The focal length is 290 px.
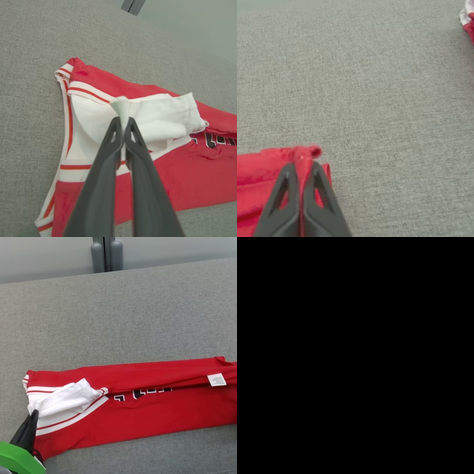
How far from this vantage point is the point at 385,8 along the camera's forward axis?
339mm

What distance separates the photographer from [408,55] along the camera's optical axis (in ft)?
0.88

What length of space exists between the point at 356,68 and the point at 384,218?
0.13 metres

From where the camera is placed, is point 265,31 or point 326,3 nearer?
point 265,31

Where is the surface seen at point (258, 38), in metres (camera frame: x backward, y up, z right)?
(-0.296, 0.083, -0.099)

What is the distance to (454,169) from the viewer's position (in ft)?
0.62

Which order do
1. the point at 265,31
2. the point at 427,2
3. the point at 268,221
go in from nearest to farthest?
the point at 268,221 < the point at 265,31 < the point at 427,2

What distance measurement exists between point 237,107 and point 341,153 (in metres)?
0.09

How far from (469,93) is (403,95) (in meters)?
0.05

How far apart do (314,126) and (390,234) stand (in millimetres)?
88

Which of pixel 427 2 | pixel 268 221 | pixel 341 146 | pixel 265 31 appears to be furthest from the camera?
pixel 427 2

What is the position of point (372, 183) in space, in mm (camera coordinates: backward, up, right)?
(-179, -39, 10)

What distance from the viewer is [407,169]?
0.19m

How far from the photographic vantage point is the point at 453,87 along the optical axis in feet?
0.79

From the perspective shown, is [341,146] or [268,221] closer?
[268,221]

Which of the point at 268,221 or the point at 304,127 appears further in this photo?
the point at 304,127

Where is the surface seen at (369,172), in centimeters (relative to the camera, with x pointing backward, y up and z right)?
(-18.4, -3.3, 0.8)

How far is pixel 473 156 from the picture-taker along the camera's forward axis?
19.6 cm

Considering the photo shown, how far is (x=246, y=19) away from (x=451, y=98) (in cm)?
24.4

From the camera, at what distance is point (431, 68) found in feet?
0.84

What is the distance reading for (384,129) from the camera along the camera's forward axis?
20.8cm

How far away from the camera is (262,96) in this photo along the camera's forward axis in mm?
228
